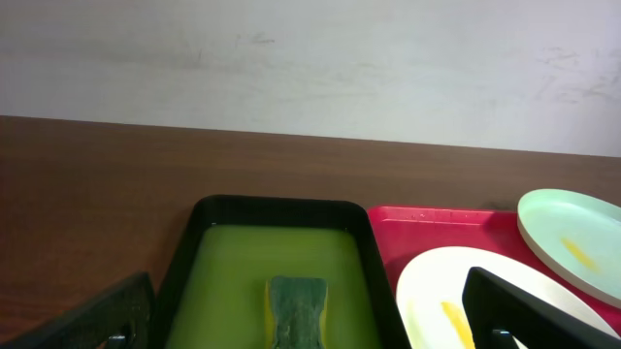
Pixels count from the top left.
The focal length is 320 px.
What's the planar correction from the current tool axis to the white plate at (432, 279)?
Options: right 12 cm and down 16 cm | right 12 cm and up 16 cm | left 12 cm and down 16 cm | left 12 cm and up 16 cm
right 12 cm and down 16 cm
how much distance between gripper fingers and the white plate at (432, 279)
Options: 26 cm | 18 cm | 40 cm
26 cm
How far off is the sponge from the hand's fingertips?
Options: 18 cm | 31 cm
18 cm
